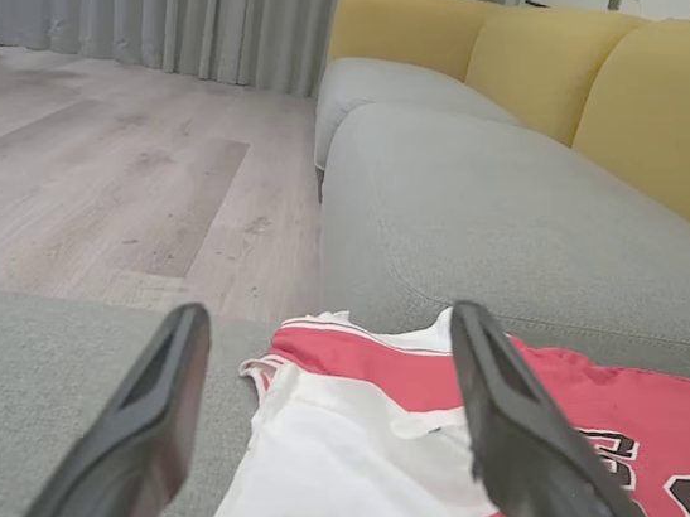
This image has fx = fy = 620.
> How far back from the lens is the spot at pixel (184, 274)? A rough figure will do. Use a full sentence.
In camera coordinates, the spot at pixel (184, 274) has a depth of 1.2 m.
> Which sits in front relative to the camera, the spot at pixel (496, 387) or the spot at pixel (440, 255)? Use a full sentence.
Of the spot at pixel (496, 387) and the spot at pixel (440, 255), the one in front from the camera's view is the spot at pixel (496, 387).
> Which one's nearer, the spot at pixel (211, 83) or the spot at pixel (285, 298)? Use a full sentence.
Between the spot at pixel (211, 83) and the spot at pixel (285, 298), the one that comes first in depth is the spot at pixel (285, 298).
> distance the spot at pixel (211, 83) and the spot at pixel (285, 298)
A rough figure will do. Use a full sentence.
The vector from the spot at pixel (211, 83) to the spot at pixel (285, 298) has a length of 2.5 m.
